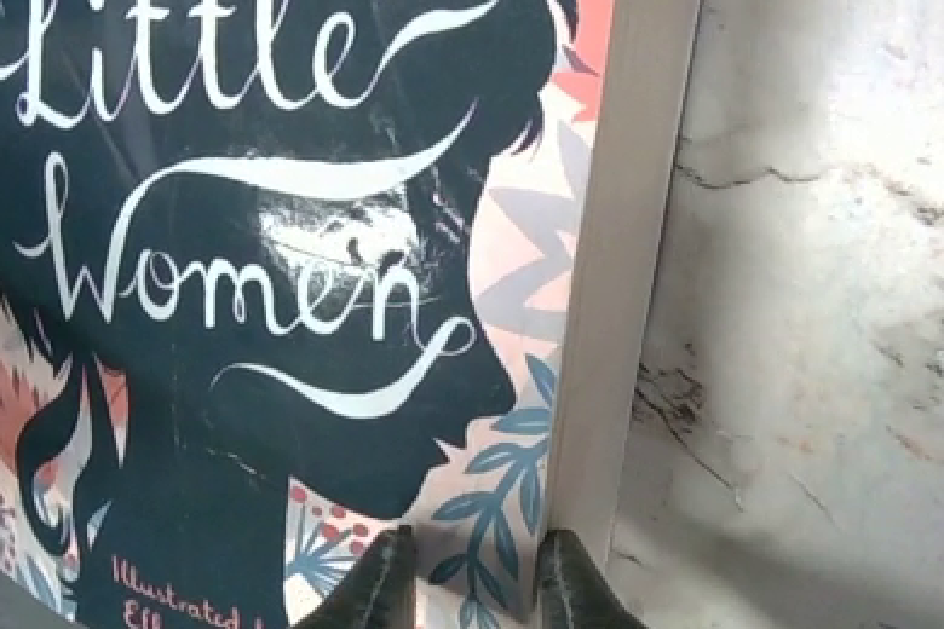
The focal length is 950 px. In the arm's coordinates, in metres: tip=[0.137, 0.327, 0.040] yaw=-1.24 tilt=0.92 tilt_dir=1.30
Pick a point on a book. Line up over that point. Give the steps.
Book: at (315, 112)
Spot straight below the gripper: (488, 552)
Gap right in the image ≈ -0.023 m
Gap up in the image ≈ 0.065 m
Image right, in the arm's axes = (cos(yaw), sin(yaw)) = (cos(-1.24), sin(-1.24)) = (0.325, -0.946)
Image up, in the arm's axes = (-sin(yaw), cos(yaw)) = (0.946, 0.325)
Move = gap right × image right + gap up × image up = -0.023 × (0.325, -0.946) + 0.065 × (0.946, 0.325) = (0.054, 0.043) m
Target = tip + move = (0.137, 0.327) + (0.054, 0.043) = (0.191, 0.370) m
Distance to move = √(0.054² + 0.043²) = 0.069 m
Lined up to begin with (within 0.02 m)? 0.069 ≥ 0.02, so no
